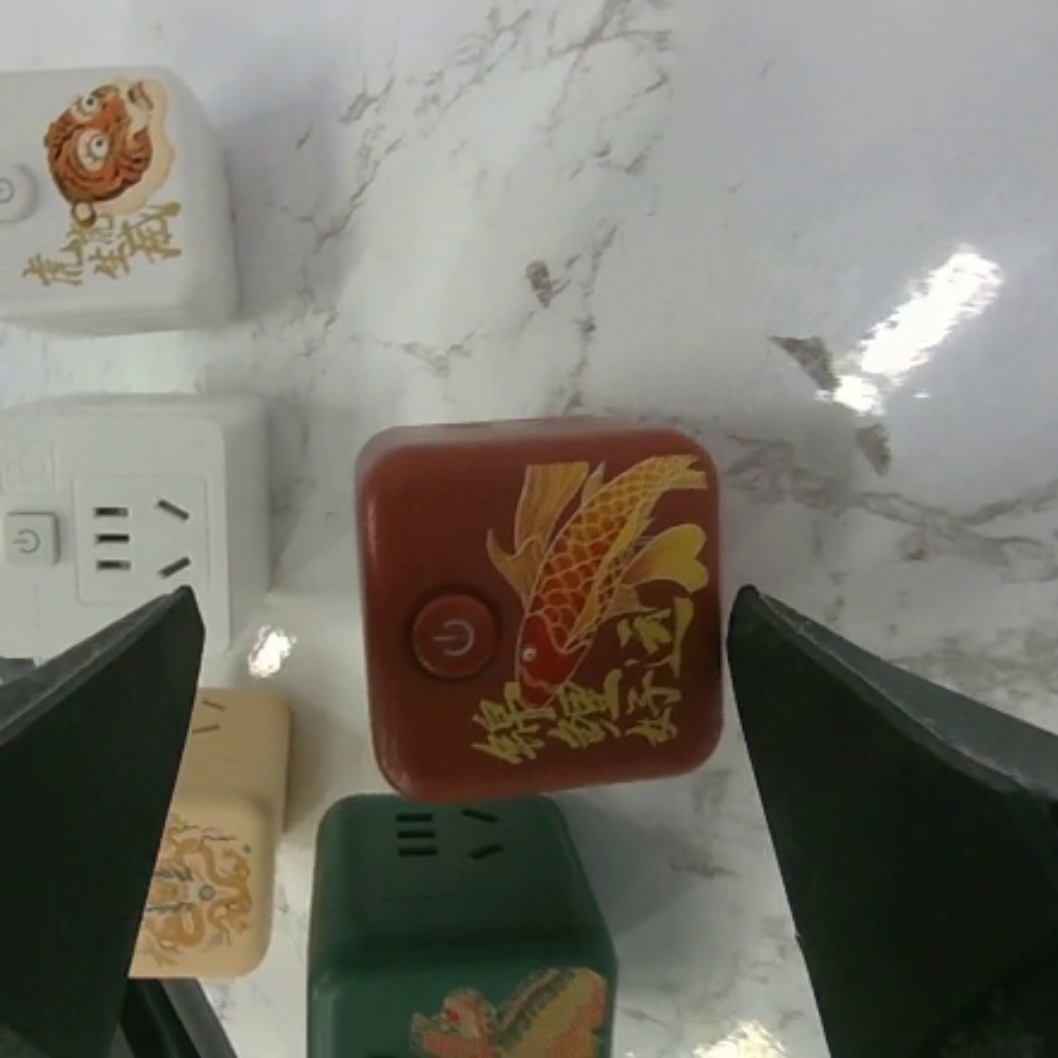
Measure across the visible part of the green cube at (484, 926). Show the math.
Actual size ~ 5.5 cm
Edges: (312, 926), (604, 926)
Size in pixels = 604 - 312 = 292 px
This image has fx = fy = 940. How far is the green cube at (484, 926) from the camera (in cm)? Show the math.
Depth = focal length * actual size / size in pixels = 940 * 5.5 / 292 = 17.7 cm
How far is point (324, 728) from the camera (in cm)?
27.4
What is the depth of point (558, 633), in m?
0.143
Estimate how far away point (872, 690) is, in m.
0.100
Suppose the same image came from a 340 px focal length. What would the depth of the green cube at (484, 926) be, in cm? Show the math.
Depth = focal length * actual size / size in pixels = 340 * 5.5 / 292 = 6.4 cm
